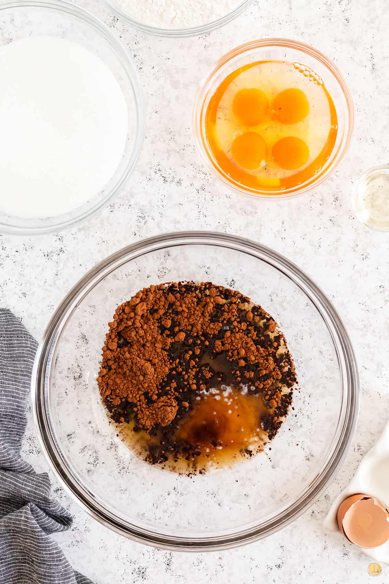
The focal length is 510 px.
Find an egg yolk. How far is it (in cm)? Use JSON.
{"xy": [250, 106], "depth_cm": 44.3}
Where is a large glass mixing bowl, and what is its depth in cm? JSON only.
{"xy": [223, 489], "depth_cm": 44.6}
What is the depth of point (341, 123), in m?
0.458
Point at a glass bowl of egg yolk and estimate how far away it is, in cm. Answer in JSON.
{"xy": [273, 118], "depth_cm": 45.2}
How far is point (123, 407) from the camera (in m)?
0.440
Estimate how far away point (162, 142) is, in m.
0.451
